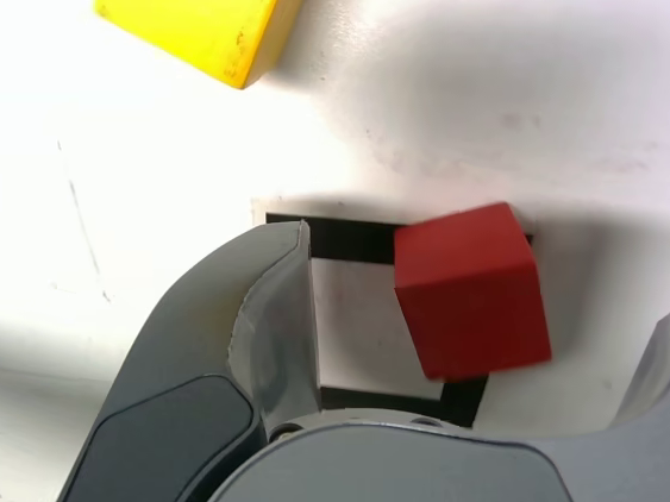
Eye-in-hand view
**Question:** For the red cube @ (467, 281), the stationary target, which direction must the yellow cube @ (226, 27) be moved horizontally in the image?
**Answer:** right

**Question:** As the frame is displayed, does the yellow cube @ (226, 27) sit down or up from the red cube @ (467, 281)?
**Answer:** up

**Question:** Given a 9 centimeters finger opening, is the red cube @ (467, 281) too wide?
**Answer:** no

